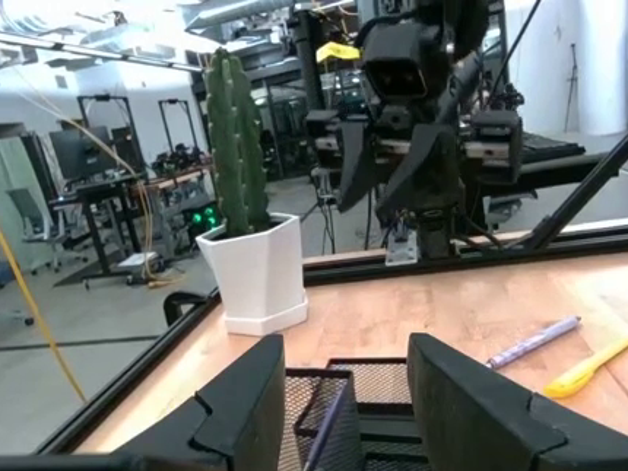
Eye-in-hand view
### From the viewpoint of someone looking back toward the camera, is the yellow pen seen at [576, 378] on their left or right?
left

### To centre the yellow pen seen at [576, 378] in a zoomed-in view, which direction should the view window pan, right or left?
right

